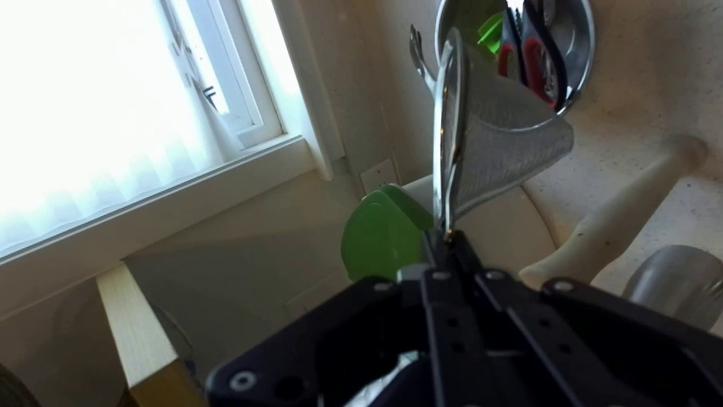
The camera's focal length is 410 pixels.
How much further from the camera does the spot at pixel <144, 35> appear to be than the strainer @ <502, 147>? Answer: Just about 43.0 centimeters.
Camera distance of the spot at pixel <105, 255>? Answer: That's 55.3 centimeters.
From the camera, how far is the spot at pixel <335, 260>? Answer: It's about 78.6 centimeters away.
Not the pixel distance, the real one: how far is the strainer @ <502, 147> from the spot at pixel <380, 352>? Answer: Best guess: 9.1 centimeters.
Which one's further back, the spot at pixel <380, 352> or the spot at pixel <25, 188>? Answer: The spot at pixel <25, 188>.
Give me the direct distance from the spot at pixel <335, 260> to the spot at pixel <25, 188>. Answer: About 47.5 centimeters, straight-line.
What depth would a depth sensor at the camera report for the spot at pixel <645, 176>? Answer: 39.0 centimeters from the camera.
